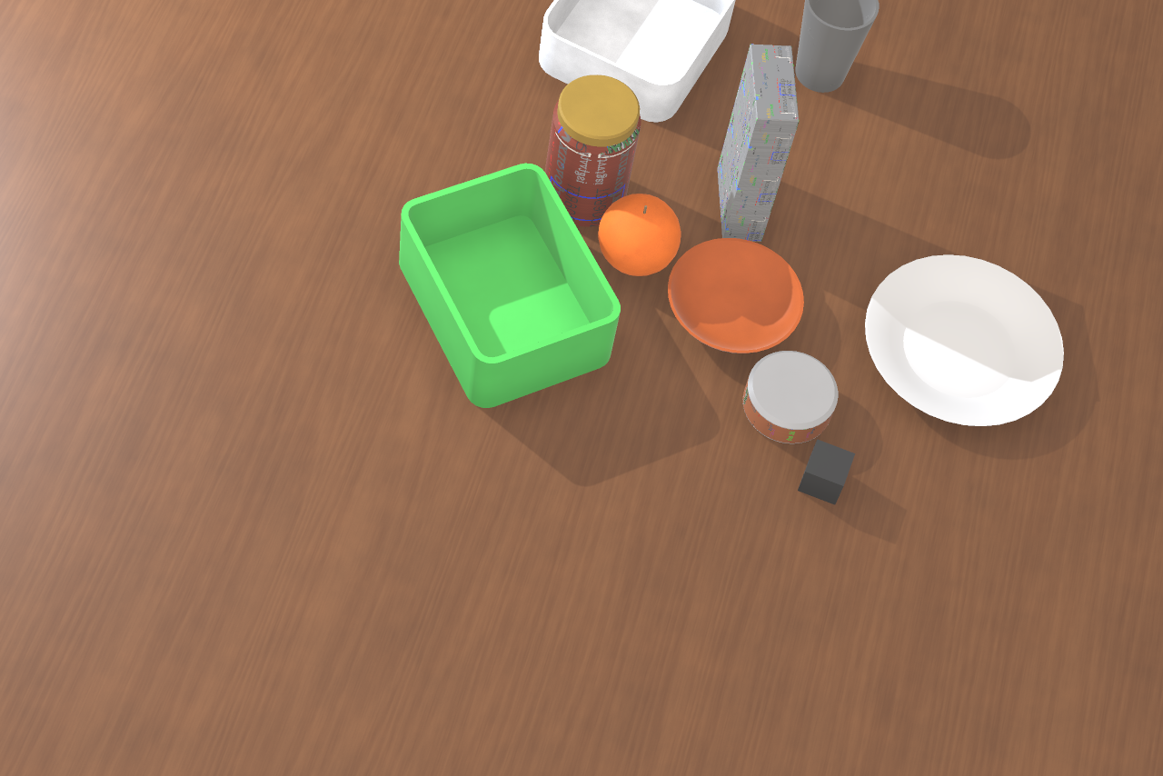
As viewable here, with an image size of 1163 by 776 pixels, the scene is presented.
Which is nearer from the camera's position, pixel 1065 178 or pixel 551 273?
pixel 551 273

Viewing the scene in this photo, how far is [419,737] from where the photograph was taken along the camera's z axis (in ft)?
5.603

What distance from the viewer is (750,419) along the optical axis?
1890 mm

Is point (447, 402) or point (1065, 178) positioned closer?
point (447, 402)

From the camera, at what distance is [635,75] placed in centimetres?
202.2

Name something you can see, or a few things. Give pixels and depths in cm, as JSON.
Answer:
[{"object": "cup", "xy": [831, 40], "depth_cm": 203.1}, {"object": "block", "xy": [826, 472], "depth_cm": 183.8}]

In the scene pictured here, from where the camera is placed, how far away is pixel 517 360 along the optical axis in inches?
71.81

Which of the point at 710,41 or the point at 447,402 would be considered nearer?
the point at 447,402

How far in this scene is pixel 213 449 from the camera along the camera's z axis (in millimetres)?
1827

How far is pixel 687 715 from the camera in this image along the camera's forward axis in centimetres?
174.3

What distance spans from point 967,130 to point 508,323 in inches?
21.41

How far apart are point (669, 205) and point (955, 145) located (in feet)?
1.034

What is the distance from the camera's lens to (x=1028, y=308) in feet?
6.491

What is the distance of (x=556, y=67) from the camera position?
6.799 feet

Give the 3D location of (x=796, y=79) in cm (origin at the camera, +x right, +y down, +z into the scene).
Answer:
(22.4, -32.1, 211.8)

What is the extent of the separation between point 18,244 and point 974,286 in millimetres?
919

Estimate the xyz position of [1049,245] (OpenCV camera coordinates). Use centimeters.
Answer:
(47.0, -14.3, 204.1)

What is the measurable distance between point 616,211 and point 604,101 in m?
0.105
